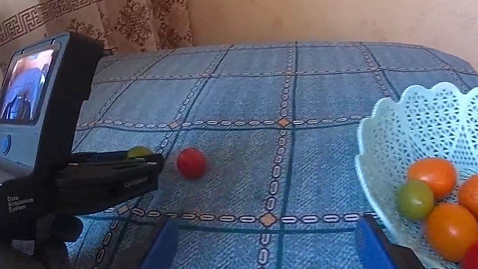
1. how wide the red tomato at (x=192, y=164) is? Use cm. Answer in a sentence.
A grasp on the red tomato at (x=192, y=164) requires a jaw opening of about 2.7 cm.
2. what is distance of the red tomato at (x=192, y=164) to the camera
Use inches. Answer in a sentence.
Seen from the camera, the red tomato at (x=192, y=164) lies at a depth of 9.8 in.
